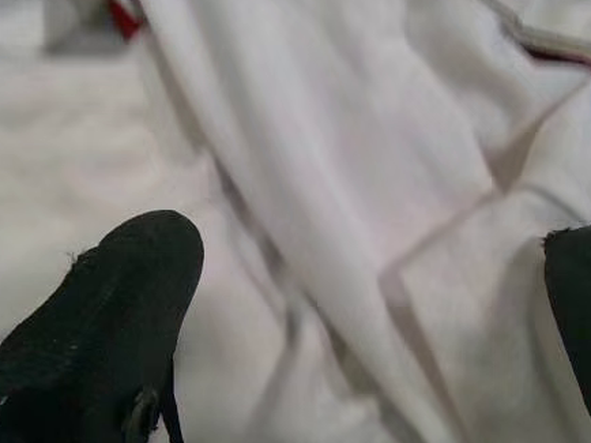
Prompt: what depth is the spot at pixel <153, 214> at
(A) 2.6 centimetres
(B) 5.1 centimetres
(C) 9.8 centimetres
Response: C

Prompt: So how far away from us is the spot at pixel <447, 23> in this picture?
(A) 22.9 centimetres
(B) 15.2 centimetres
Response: B

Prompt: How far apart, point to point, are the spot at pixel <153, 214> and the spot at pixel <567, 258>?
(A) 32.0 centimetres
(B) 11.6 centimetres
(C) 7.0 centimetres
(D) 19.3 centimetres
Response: C

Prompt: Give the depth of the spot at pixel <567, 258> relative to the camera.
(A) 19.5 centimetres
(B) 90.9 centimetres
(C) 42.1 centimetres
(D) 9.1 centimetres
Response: D

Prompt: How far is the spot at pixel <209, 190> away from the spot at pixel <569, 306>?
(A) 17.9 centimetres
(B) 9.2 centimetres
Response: B

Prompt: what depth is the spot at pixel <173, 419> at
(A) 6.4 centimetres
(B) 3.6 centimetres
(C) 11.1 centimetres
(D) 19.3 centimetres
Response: C

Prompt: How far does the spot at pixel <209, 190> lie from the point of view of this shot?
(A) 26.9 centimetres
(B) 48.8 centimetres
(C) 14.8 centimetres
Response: C

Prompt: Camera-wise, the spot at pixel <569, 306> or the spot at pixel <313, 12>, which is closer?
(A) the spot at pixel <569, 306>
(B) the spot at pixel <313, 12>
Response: A

